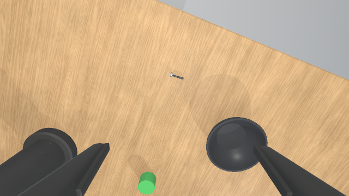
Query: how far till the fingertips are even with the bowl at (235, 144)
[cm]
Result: 21.4 centimeters.
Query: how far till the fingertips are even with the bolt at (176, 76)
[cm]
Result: 21.8 centimeters.
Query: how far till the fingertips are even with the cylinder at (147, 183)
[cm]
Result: 19.3 centimeters.
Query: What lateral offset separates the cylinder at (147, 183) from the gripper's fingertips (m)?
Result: Left: 0.054 meters.
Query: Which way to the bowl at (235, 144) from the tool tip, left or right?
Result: Right.
